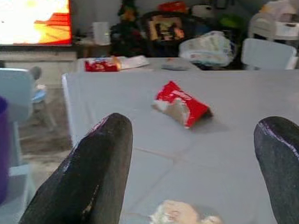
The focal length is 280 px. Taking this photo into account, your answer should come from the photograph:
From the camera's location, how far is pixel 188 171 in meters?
0.341

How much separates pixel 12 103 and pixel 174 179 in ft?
2.810

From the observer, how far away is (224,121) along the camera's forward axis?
477 mm

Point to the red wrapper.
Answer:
[180, 104]

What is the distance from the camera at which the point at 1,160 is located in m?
0.845

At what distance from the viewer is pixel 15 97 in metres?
1.007

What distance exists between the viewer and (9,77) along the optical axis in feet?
3.239

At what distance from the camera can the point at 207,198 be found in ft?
0.973

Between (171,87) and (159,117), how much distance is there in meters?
0.062

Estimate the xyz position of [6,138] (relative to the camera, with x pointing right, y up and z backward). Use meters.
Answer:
(-0.413, -0.075, -0.850)

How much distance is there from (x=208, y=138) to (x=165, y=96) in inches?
4.66

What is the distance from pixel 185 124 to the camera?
1.452 ft

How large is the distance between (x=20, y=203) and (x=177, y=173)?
74.9 cm

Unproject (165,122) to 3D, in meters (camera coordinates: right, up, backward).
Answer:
(0.026, -0.017, -0.458)

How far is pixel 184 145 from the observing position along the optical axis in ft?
1.303

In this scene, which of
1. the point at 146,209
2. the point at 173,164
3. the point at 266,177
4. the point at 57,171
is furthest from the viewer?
the point at 173,164

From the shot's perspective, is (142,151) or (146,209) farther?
(142,151)

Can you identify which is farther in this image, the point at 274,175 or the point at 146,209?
the point at 146,209
